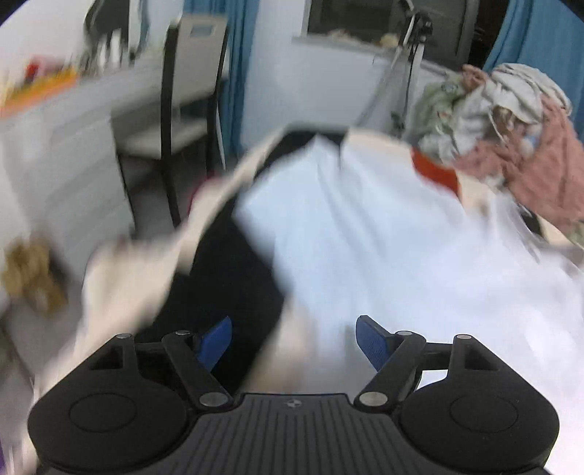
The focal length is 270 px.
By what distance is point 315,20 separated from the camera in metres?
1.239

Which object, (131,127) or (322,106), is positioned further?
(322,106)

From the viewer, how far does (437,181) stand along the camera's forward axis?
31.7 cm

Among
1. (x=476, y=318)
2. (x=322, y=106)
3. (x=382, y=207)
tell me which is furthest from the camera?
(x=322, y=106)

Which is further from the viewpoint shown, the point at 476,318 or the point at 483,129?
the point at 483,129

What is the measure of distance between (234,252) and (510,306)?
26.1cm

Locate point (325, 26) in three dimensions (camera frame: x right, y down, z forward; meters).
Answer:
(0.186, -1.409, 1.247)

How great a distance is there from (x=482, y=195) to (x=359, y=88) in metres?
1.337

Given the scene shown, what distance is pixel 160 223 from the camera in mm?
1251

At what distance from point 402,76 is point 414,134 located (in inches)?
12.13

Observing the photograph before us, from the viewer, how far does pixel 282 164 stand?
274 mm

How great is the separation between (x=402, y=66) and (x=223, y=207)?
50.44 inches

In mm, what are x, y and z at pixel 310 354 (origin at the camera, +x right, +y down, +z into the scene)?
(9, 59, 154)

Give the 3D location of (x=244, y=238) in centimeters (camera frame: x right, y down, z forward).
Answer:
(-3.8, -1.2, 20.4)

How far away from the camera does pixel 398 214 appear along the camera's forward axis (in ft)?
0.843

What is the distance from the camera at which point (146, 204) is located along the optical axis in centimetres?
134.1

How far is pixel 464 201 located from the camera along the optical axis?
0.301 m

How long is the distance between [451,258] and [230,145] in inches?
75.20

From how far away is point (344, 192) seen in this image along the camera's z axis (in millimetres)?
267

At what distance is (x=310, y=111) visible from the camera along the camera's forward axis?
61.40 inches

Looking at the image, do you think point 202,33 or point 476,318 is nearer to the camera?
point 476,318

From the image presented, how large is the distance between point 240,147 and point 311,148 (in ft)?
5.836

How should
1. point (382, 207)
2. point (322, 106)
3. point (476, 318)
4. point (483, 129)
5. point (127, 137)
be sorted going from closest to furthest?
point (476, 318) → point (382, 207) → point (483, 129) → point (127, 137) → point (322, 106)
